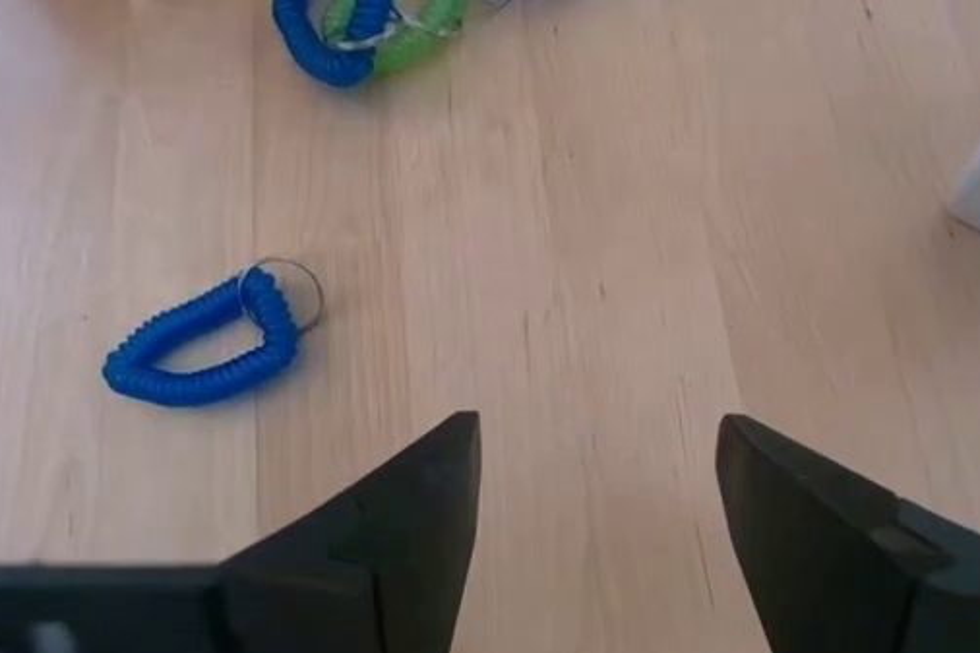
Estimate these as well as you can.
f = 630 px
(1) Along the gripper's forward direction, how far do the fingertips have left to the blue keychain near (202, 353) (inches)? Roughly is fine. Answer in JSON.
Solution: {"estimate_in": 3}
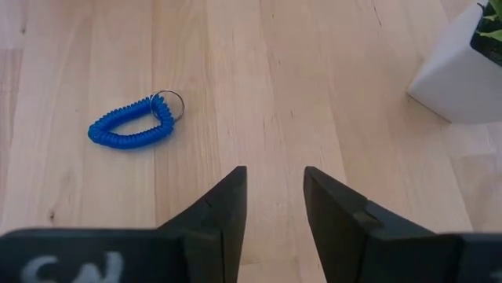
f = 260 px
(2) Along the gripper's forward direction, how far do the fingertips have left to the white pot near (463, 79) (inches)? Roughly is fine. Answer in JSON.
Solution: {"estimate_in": 3}
